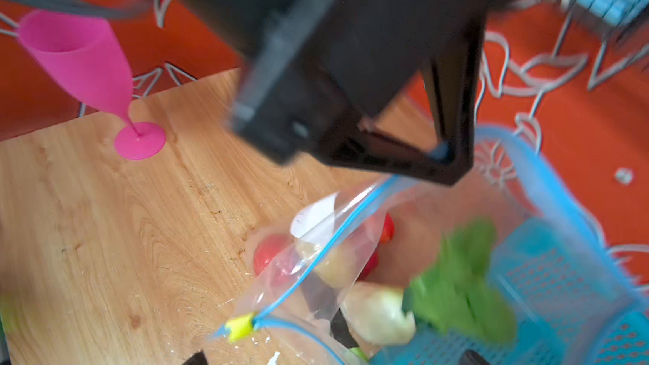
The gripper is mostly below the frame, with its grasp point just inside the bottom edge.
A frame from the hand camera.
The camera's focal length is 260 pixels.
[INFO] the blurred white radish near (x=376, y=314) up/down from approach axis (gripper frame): 12 centimeters down
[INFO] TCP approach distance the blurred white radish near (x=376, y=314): 14 centimeters
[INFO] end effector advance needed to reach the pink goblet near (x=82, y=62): 28 centimeters
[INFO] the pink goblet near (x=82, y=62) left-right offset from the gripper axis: 28 centimeters left
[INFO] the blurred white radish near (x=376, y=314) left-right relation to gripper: right
